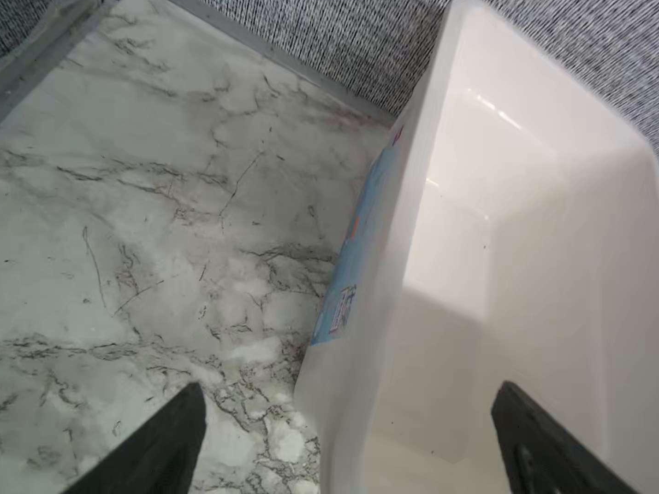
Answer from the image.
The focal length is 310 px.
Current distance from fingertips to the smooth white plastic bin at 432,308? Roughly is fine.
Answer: Around 263 millimetres, I'd say.
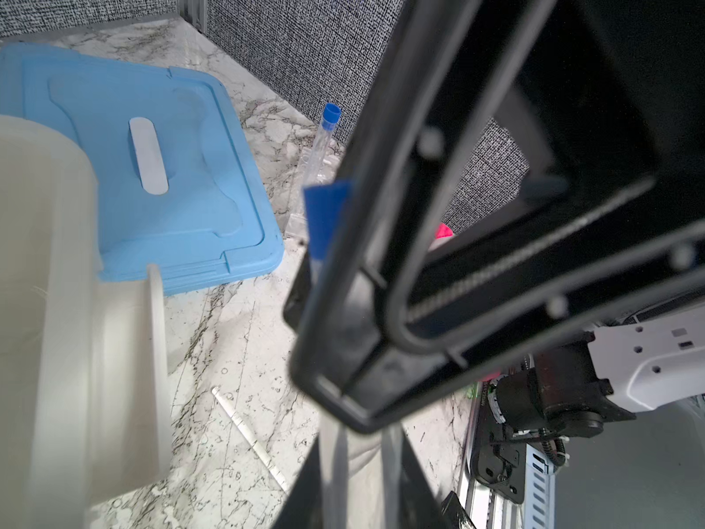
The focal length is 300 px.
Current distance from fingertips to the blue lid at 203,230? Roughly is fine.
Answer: Around 305 millimetres, I'd say.
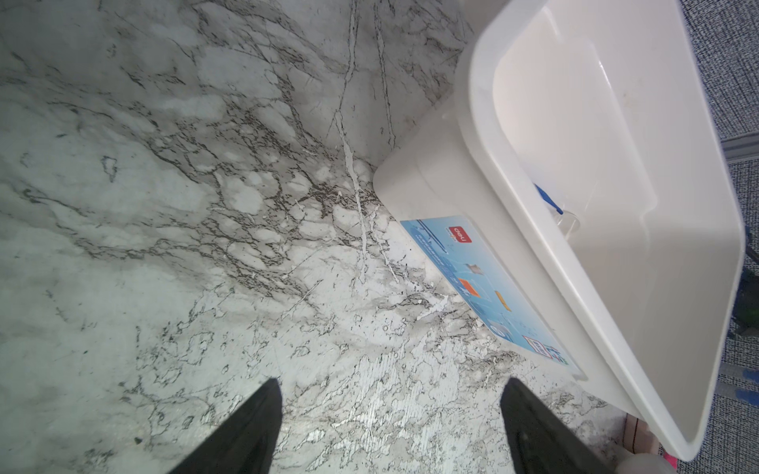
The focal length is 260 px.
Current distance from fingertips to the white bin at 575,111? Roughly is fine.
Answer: Around 327 millimetres, I'd say.
